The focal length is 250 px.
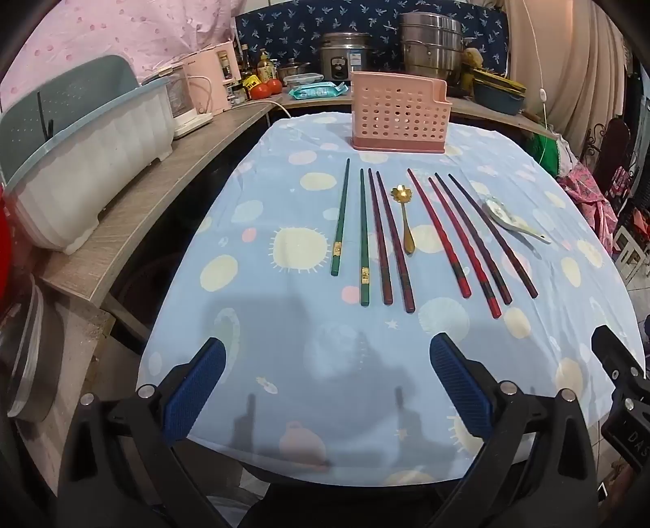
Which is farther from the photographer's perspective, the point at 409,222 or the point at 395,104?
the point at 395,104

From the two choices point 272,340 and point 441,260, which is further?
point 441,260

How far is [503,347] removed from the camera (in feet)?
0.57

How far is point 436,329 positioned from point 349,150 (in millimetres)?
348

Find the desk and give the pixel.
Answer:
(548, 260)

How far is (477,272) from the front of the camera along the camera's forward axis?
0.23 meters

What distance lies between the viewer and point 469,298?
211 millimetres

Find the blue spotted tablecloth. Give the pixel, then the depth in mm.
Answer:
[284, 317], 216 mm

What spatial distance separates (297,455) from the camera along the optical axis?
13.9 centimetres

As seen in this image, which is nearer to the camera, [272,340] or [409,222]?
[272,340]

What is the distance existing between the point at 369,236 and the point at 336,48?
0.97 metres

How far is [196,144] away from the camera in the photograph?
44.6 centimetres

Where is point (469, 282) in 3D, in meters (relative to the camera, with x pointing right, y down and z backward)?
(0.145, 0.019, -0.222)

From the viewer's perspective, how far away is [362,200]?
317mm

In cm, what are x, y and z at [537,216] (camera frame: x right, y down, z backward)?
(33.1, -7.3, -28.0)

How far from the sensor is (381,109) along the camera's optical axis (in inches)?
14.23

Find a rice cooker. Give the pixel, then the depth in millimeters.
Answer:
(345, 61), 775 millimeters

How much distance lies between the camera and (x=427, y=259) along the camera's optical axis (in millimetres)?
247

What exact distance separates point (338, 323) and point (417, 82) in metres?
0.40

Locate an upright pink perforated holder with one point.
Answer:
(399, 111)

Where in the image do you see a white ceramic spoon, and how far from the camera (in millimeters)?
(511,221), 276 millimeters

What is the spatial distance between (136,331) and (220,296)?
0.22m

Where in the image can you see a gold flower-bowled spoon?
[405,219]
